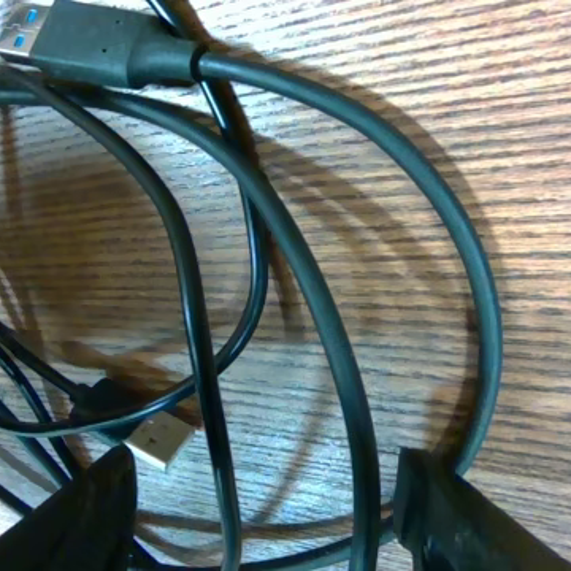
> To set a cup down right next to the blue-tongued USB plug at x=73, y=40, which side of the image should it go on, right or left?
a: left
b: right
a: left
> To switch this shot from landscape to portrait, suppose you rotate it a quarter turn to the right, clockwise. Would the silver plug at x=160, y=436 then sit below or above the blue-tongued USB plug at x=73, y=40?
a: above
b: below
b: below
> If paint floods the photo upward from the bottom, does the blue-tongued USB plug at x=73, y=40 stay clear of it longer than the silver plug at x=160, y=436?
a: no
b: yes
b: yes
